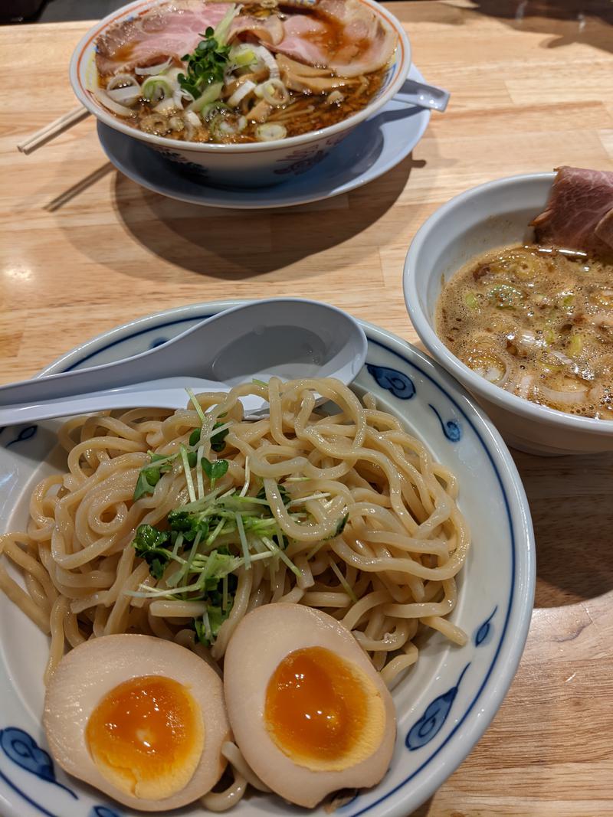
Q1. What's the spatial distance between the wooden chopstick seen at 52,130 and the white ceramic spoon seen at 424,96, in millimeters? Just the number.
A1. 225

